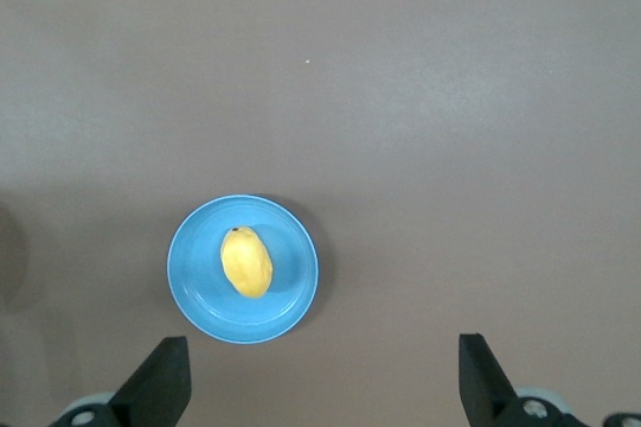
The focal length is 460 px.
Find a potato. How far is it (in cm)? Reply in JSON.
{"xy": [247, 261], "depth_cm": 54.5}
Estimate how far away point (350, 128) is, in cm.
59.6
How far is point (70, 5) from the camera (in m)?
0.593
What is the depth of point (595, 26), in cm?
57.8
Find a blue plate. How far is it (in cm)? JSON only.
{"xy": [198, 293], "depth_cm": 60.9}
